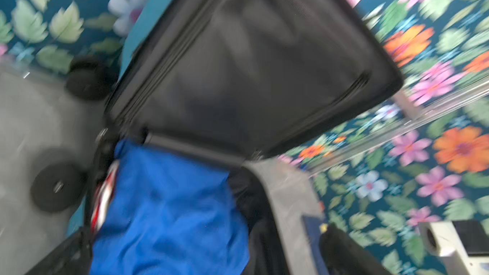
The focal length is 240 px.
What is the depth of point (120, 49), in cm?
44.4
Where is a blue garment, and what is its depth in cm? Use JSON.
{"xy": [170, 251], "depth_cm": 35.8}
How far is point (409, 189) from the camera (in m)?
0.754
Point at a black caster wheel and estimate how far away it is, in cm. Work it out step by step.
Position in the image: (57, 188)
Endpoints: (41, 170), (74, 204)
Apparent size = sqrt((74 - 41)**2 + (204 - 170)**2) = 47 px
Actual size ~ 6.0 cm
Distance = focal length * actual size / apparent size = 240 * 6.0 / 47 = 30.6 cm
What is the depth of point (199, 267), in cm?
38.2
